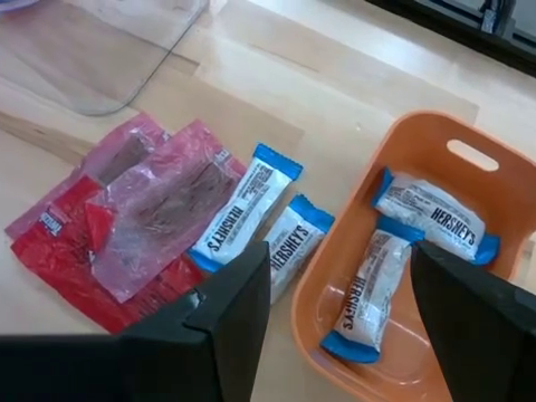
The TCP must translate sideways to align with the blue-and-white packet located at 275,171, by 1.5 in left.
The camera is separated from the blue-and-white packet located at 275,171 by 9.4 in.
